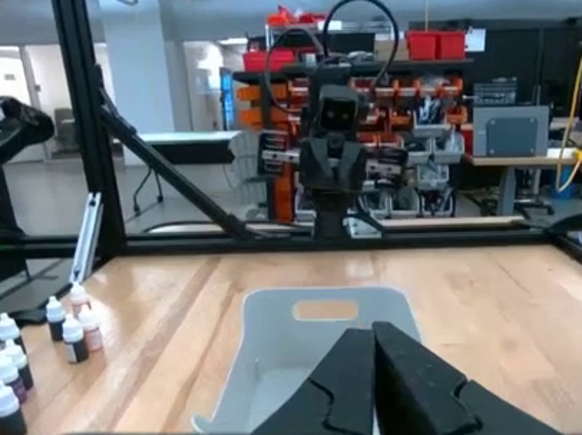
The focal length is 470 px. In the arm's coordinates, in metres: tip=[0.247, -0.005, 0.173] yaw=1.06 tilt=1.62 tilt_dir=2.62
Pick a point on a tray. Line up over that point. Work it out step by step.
Tray: at (287, 342)
Where the gripper would land: below the image
Offset right in the image: about -0.049 m
Offset up in the image: about 0.282 m
Image right, in the arm's axes = (cos(yaw), sin(yaw)) = (cos(1.06), sin(1.06)) = (0.489, 0.872)
Image up, in the arm's axes = (-sin(yaw), cos(yaw)) = (-0.872, 0.489)
Move = offset right * image right + offset up * image up = -0.049 * (0.489, 0.872) + 0.282 * (-0.872, 0.489) = (-0.270, 0.095) m
New position = tip + move = (0.247, -0.005) + (-0.270, 0.095) = (-0.023, 0.090) m
Length of the move = sqrt((-0.270)^2 + 0.095^2) = 0.286 m
Lined up before moving (within 0.02 m)? 0.286 >= 0.02, so no
